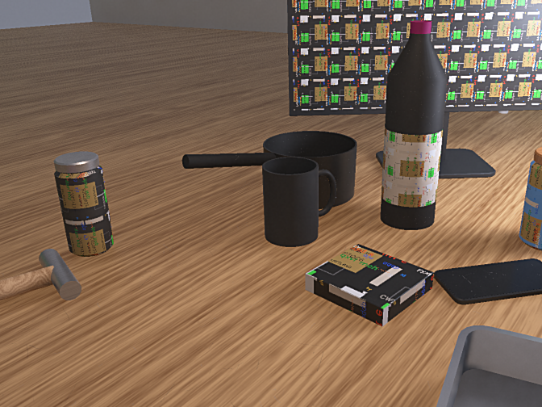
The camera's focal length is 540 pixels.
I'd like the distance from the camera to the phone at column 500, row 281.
Maybe 68.5 cm.

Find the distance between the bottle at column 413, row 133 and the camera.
Its depth is about 79.1 cm.

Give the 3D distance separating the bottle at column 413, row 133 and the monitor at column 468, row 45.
Estimated: 36.3 cm.

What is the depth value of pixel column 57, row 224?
Estimated at 91.8 cm.

